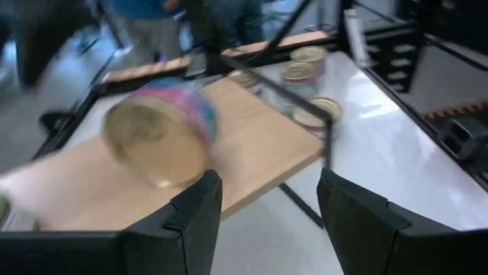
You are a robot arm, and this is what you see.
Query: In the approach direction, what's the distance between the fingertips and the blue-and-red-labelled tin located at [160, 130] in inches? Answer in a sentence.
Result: The approach-axis offset between the TCP and the blue-and-red-labelled tin located at [160, 130] is 3.4 inches.
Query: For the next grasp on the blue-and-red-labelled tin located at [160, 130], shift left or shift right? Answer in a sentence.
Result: In this image, the blue-and-red-labelled tin located at [160, 130] sits on the gripper's left.
